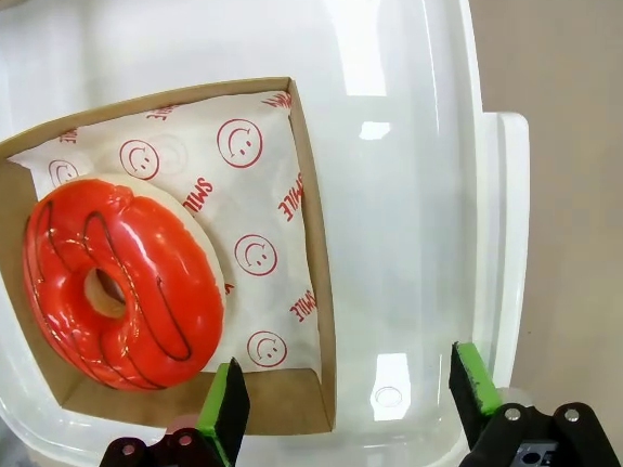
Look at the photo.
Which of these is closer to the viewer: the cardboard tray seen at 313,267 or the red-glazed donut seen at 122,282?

Closer: the red-glazed donut

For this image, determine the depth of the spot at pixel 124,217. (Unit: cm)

I'd say 12.0 centimetres.

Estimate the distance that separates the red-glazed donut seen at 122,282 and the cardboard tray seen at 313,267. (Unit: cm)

It's about 7.0 centimetres.

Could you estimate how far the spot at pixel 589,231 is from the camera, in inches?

Its depth is about 5.8 inches.

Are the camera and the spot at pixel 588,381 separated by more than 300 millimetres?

no

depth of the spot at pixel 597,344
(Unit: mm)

Somewhere near 164 millimetres.

